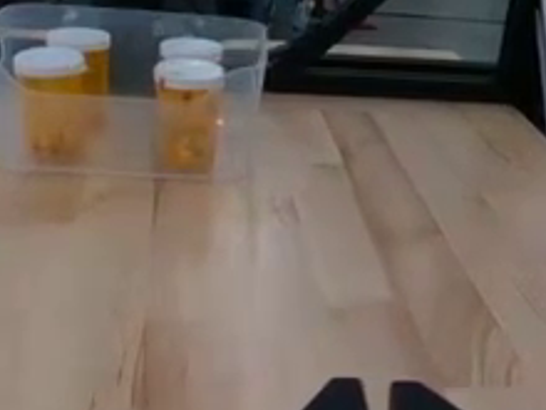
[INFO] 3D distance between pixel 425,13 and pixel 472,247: 292.0 cm
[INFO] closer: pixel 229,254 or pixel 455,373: pixel 455,373
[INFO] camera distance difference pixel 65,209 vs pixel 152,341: 12.4 cm
